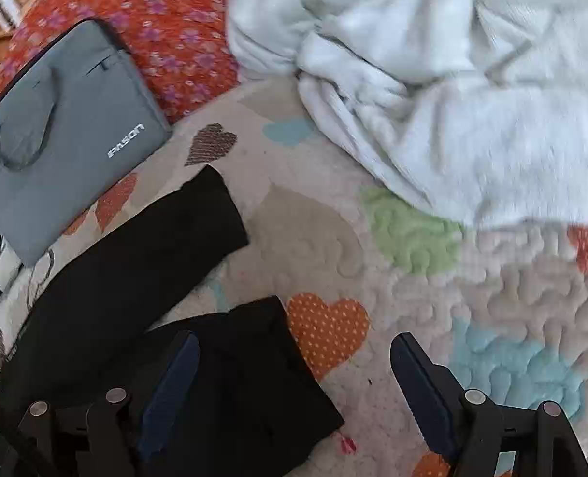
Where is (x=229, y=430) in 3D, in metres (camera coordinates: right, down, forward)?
(-0.039, 0.115, 0.148)

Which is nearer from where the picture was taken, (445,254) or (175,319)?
(445,254)

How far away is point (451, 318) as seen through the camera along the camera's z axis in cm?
15.2

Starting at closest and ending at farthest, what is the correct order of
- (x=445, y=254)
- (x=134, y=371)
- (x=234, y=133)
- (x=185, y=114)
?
(x=445, y=254) → (x=134, y=371) → (x=234, y=133) → (x=185, y=114)

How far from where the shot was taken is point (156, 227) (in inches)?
11.16

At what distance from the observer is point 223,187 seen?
0.29 metres

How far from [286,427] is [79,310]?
0.25 metres

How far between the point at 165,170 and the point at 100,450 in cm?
35.5

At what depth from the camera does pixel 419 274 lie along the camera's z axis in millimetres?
177

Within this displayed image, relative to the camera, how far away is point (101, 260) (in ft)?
0.95

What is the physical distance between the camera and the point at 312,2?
0.25m

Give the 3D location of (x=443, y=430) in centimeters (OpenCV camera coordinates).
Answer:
(4.0, 5.1, 6.0)

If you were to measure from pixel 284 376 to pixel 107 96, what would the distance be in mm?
445

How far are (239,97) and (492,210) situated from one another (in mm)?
359

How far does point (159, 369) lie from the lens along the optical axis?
0.267 feet

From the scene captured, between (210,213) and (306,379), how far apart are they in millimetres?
169

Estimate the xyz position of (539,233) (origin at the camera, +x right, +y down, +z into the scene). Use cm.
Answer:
(16.7, -0.6, 15.1)

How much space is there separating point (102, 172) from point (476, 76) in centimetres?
47.4

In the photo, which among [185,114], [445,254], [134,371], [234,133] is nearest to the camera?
[445,254]

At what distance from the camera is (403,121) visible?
8.22 inches

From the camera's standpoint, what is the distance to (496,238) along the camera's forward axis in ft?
0.55

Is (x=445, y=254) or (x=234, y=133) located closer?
(x=445, y=254)

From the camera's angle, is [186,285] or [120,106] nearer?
[186,285]
